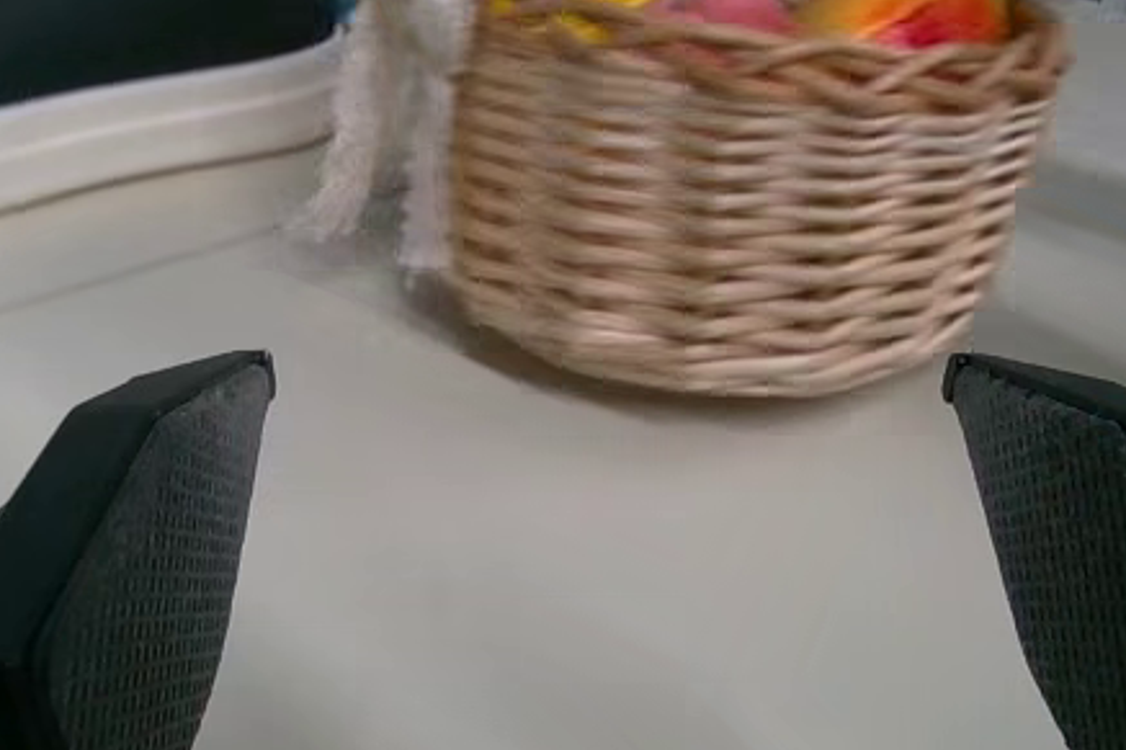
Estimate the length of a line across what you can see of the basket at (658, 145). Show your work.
True span: about 15.9 cm
Endpoints: (450, 134), (1031, 166)
Apparent span = sqrt((1031 - 450)^2 + (166 - 134)^2) = 582 px
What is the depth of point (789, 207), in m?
0.253
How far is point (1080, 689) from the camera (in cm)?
8.0
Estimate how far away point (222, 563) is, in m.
0.090
